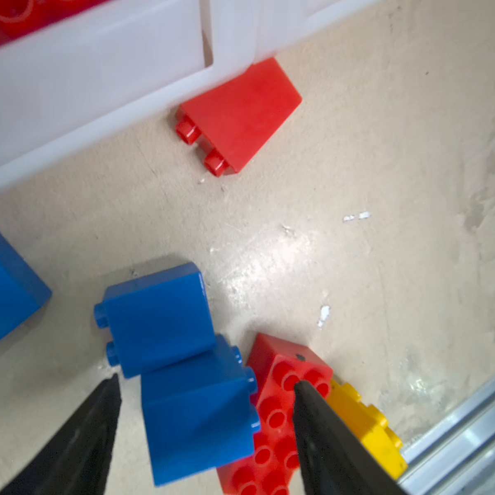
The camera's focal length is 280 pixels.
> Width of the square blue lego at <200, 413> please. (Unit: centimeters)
The square blue lego at <200, 413> is approximately 4.2 centimeters in width.
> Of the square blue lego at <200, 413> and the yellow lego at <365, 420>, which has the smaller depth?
Between the square blue lego at <200, 413> and the yellow lego at <365, 420>, the one that comes first in depth is the square blue lego.
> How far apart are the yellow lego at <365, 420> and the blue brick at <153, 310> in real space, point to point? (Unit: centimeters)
A straight line from the yellow lego at <365, 420> to the blue brick at <153, 310> would be 10.4 centimeters long.
